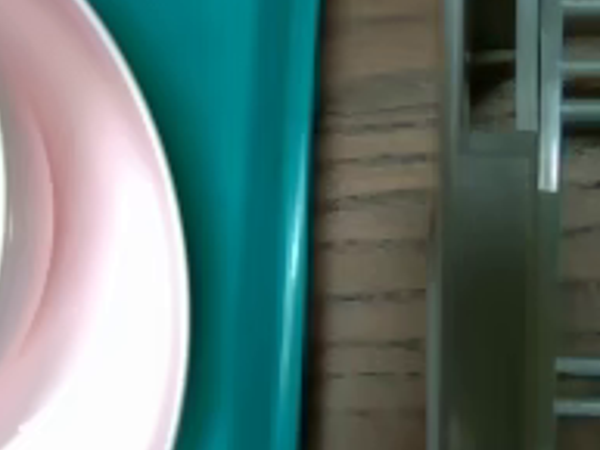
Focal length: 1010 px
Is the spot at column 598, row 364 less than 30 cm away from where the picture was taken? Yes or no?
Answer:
Yes
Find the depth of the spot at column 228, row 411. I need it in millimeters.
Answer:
Maybe 199 mm.
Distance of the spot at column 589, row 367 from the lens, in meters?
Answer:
Roughly 0.18 m.
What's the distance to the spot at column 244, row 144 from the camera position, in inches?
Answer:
I'd say 8 in.
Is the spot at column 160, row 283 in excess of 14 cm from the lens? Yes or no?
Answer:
Yes
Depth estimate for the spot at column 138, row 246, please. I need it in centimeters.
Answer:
The camera is 19 cm from the spot at column 138, row 246.
